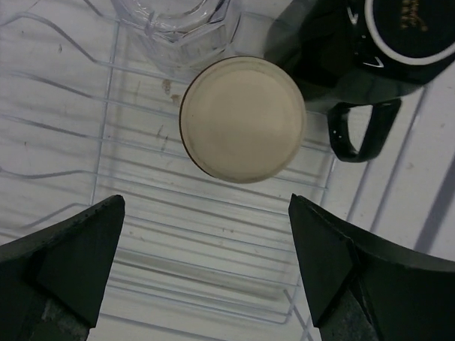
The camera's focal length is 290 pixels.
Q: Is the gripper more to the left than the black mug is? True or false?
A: True.
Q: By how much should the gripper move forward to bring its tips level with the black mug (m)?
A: 0.036 m.
